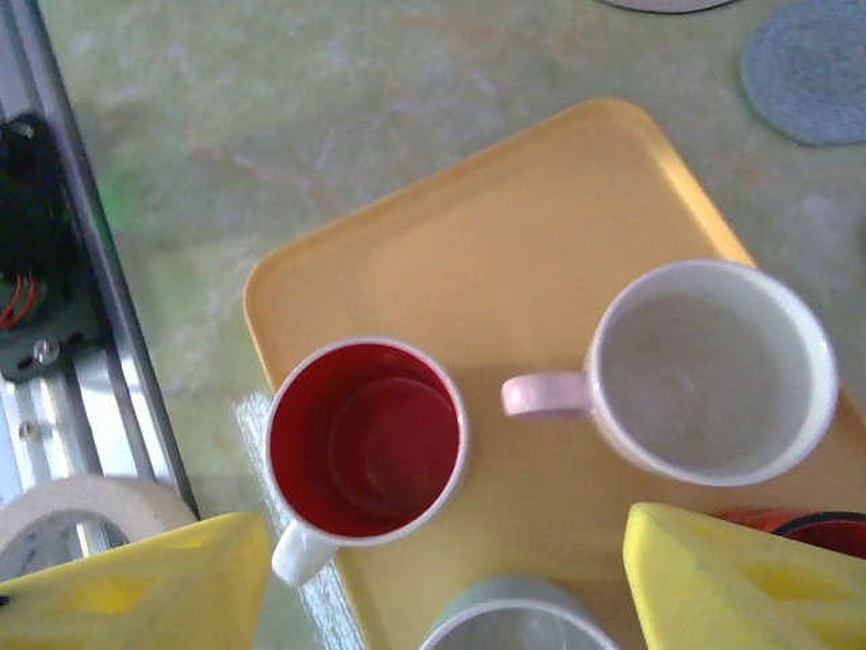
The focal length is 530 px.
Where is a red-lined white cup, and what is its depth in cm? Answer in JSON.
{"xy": [363, 440], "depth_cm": 28.8}
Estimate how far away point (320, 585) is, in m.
0.28
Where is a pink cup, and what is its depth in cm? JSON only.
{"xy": [711, 373], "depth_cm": 25.7}
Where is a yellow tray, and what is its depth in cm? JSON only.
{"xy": [514, 217], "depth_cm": 31.8}
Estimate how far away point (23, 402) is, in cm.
33.0
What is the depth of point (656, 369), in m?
0.28
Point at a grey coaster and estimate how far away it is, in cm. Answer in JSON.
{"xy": [812, 68], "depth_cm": 31.7}
